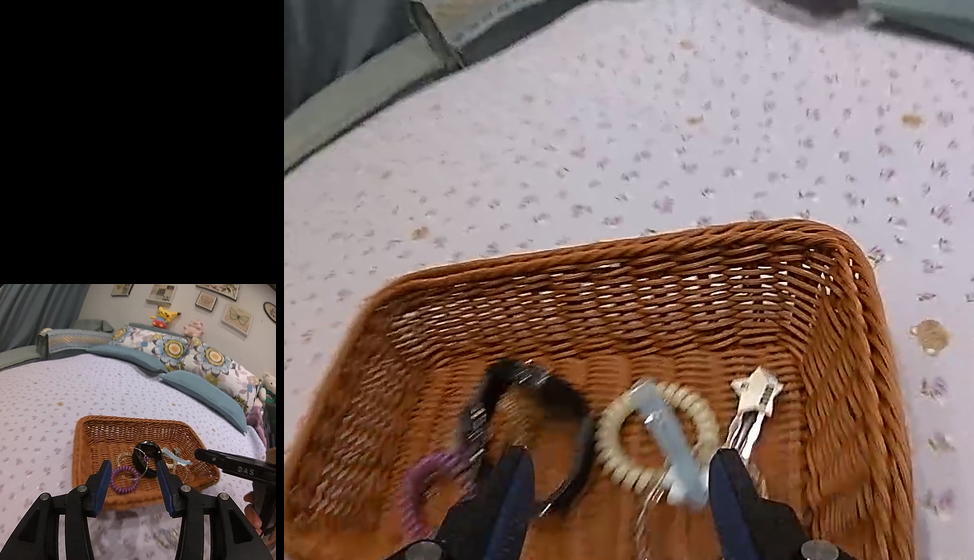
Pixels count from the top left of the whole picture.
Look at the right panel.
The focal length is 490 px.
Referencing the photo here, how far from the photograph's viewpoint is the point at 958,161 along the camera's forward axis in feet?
1.08

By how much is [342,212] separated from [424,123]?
0.733ft

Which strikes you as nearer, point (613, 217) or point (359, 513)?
point (359, 513)

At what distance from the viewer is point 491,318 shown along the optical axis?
0.932ft

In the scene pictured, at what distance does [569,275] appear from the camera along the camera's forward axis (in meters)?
0.26

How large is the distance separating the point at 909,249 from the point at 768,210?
0.332 ft

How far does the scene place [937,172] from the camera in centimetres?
33.0

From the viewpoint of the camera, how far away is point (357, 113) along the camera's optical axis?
110.1 cm

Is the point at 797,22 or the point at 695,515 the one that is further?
the point at 797,22

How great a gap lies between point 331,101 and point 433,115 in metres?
1.02

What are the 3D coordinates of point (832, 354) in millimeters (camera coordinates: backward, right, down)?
(-200, 89, 31)

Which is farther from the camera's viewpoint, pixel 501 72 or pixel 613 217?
pixel 501 72

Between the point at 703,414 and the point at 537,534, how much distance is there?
9.4 cm

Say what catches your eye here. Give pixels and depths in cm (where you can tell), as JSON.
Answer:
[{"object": "brown wicker basket", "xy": [848, 362], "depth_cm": 18.1}, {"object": "purple spiral hair tie", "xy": [421, 490]}, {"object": "silver star clip", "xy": [752, 402], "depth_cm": 20.9}, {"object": "black band", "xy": [545, 410]}, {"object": "thin clear bracelet", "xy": [676, 546]}, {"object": "cream spiral hair tie", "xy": [656, 434]}]

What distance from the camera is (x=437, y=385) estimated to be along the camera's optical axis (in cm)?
28.8

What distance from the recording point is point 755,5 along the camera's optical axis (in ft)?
2.09

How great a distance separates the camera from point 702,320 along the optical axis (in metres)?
0.25

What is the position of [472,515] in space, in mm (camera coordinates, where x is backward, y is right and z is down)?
(-84, -31, 45)
